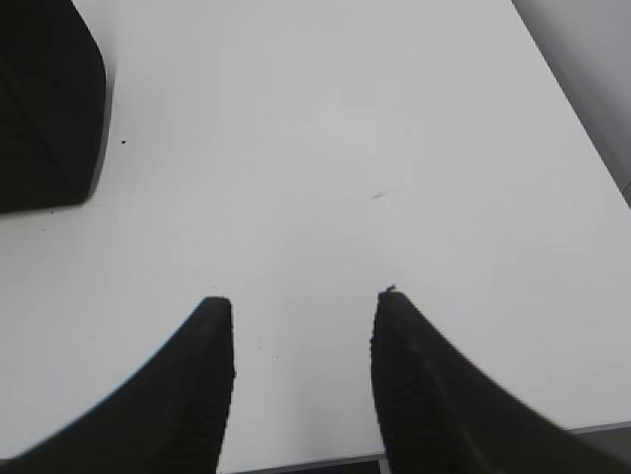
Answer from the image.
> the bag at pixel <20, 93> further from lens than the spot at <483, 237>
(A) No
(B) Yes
A
